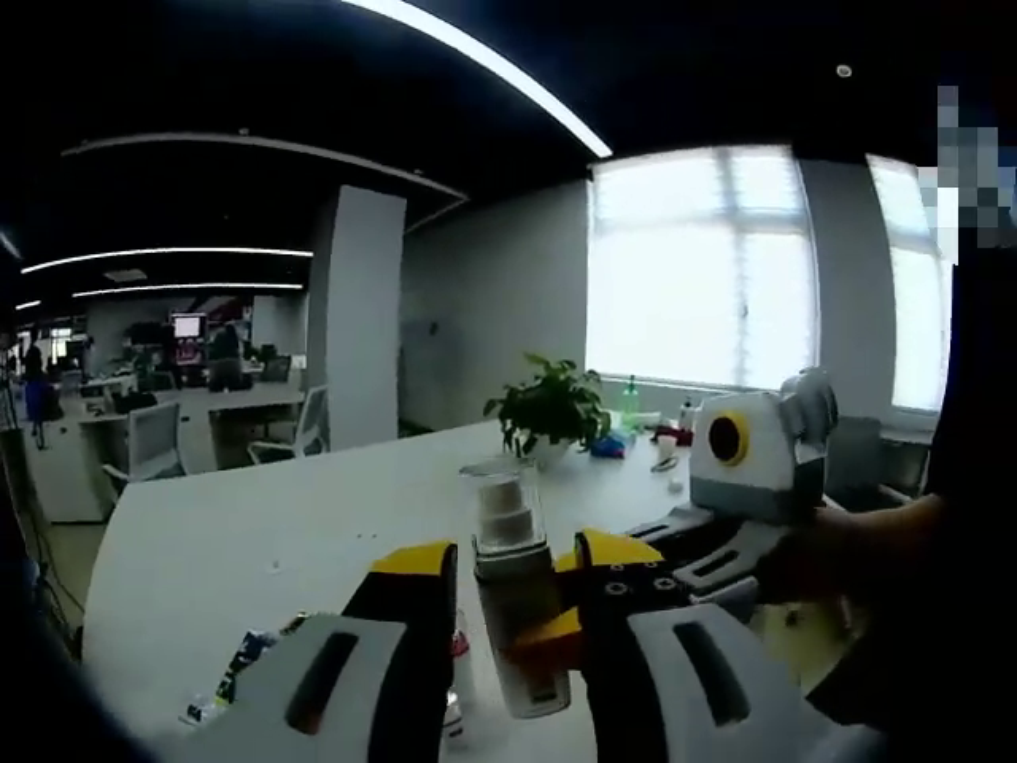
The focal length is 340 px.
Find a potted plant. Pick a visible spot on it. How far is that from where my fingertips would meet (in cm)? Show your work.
Where the fingertips would meet: at (508, 511), depth ≈ 12.4 cm
Potted plant: at (552, 412), depth ≈ 100.1 cm
Forward = object depth − fingertip depth = 100.1 − 12.4 = 87.7 cm
Right of the fingertips ≈ 11.4 cm
Down from the fingertips ≈ 4.3 cm
Total distance = √(forward² + right² + down²) = √(87.7² + 11.4² + 4.3²) = 88.5 cm
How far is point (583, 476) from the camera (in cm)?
100.4
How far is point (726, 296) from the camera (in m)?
1.93
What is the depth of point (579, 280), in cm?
261.5
